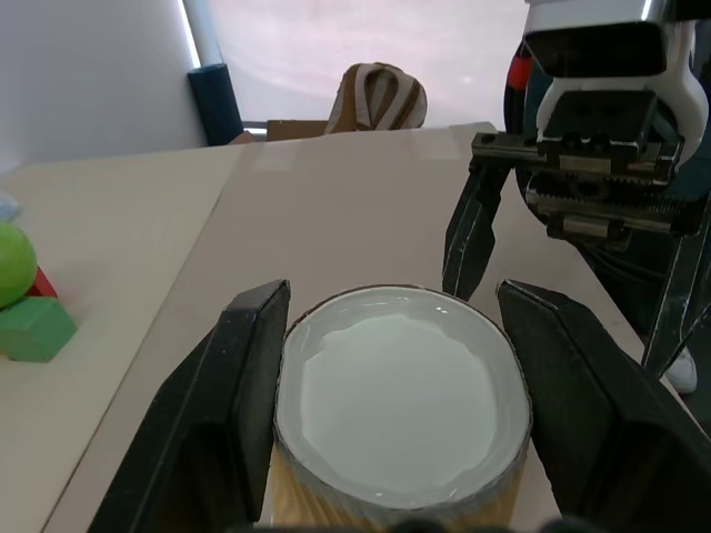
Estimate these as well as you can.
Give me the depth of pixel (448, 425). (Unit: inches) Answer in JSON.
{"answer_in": 3.2}
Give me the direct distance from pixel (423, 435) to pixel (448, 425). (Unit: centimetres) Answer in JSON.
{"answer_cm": 0.5}
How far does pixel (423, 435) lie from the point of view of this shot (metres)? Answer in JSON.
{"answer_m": 0.079}
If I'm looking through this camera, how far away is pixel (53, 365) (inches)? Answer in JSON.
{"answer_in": 13.9}
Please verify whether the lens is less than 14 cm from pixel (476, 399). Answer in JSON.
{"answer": true}
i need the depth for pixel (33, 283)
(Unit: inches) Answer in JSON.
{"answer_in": 15.1}
